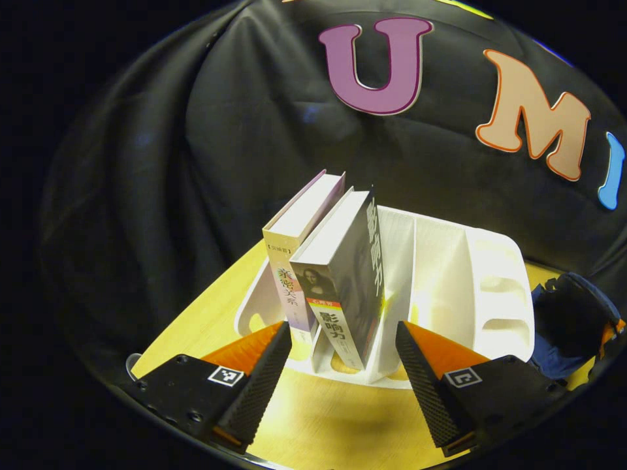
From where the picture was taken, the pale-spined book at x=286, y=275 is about 16.9 cm away.
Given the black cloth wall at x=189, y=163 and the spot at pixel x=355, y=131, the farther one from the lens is the black cloth wall at x=189, y=163.
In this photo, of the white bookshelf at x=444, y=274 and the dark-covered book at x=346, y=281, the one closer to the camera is the dark-covered book.
